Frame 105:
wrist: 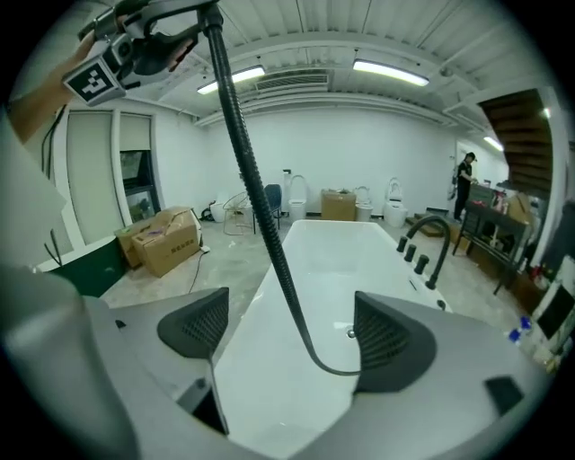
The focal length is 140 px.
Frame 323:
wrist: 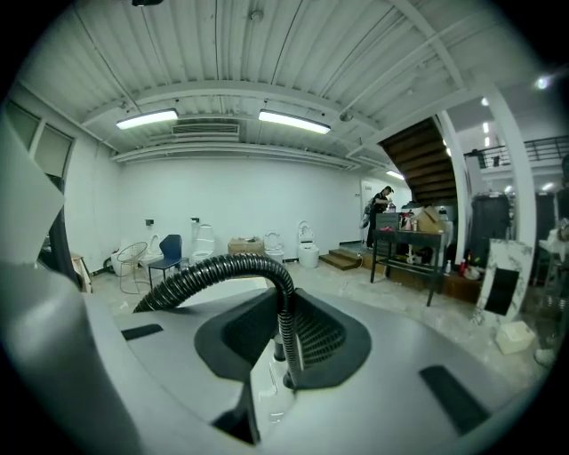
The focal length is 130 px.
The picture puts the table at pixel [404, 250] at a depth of 5.9 feet.
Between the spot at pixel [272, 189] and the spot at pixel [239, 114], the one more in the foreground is the spot at pixel [239, 114].
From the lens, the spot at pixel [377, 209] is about 8.8 feet away.
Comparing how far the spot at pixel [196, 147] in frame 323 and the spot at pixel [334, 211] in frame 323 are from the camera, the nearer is the spot at pixel [196, 147] in frame 323.
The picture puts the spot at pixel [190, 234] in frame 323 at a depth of 8.2 feet.
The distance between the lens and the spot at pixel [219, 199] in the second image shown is 8.7 feet.
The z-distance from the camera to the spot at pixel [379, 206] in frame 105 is 9.1 feet.
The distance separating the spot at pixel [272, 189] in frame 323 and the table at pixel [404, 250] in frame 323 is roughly 9.4 feet.
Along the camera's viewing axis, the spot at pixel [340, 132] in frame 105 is 7.9 feet out.
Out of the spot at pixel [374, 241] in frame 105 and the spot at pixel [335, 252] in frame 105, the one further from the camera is the spot at pixel [335, 252] in frame 105.
